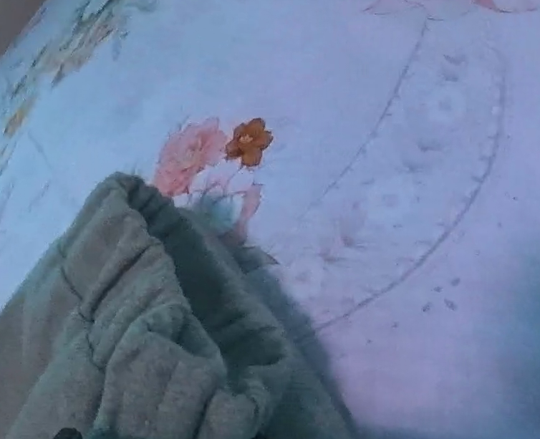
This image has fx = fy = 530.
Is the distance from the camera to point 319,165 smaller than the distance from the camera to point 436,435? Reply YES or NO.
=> NO
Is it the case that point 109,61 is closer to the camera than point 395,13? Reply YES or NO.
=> NO
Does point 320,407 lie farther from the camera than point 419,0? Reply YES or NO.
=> NO
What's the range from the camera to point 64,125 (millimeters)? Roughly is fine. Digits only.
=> 484
